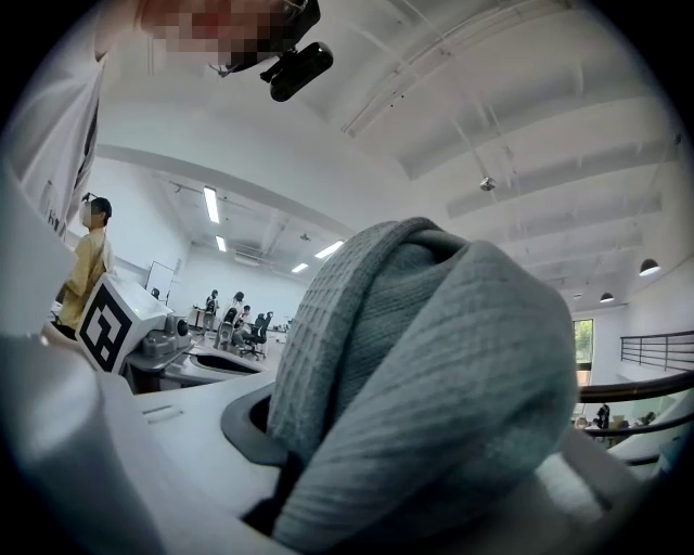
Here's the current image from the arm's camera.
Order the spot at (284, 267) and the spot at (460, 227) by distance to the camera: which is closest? spot at (460, 227)
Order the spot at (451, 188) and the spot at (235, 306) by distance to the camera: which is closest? spot at (451, 188)
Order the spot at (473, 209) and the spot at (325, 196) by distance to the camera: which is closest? spot at (325, 196)
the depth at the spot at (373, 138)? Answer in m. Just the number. 1.77
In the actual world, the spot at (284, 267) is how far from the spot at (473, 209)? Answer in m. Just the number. 5.40
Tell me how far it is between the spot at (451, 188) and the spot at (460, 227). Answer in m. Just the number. 1.27
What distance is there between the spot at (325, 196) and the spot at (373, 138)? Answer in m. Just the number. 1.31
